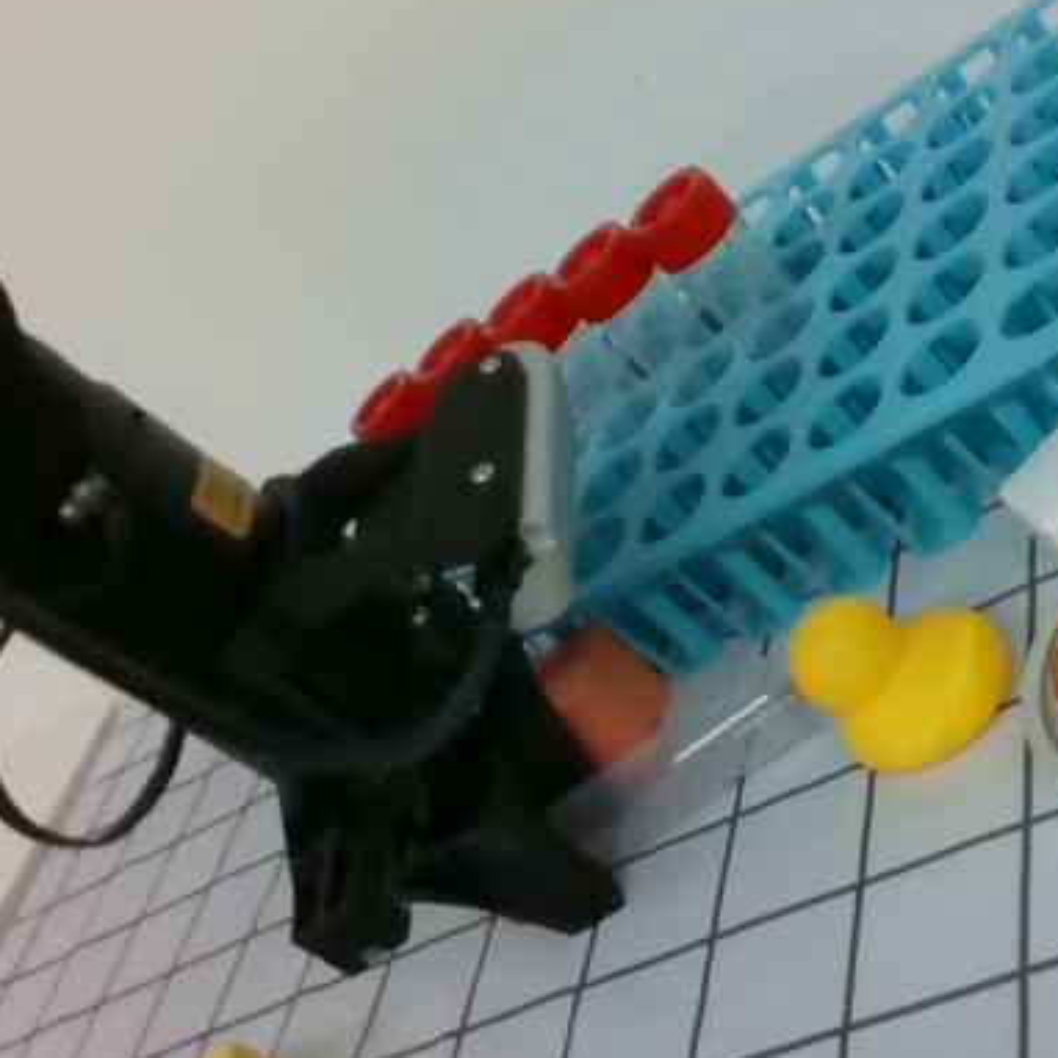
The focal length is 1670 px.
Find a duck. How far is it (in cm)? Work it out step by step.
Position in the image: (915, 685)
Endpoints: (790, 675), (999, 698)
Size in the image = √((999 - 790)² + (698 - 675)²) = 210 px
Real size ≈ 4.7 cm
Depth = focal length × real size / size in the image = 1670 × 4.7 / 210 = 37.4 cm
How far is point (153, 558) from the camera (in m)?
0.347
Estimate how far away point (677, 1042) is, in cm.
37.8
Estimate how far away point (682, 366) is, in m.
0.480
